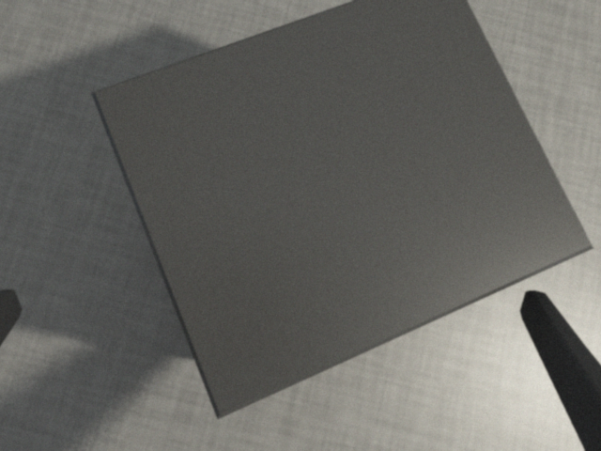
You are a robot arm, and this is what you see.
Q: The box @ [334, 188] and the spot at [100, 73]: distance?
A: 124 mm.
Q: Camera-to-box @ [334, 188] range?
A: 93 mm.
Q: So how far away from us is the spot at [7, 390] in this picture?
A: 156 mm.
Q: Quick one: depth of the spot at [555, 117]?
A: 189 mm.
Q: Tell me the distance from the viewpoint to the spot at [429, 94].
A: 97 mm.
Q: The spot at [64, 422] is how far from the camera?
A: 156 mm.
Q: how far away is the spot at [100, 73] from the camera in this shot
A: 177 mm.
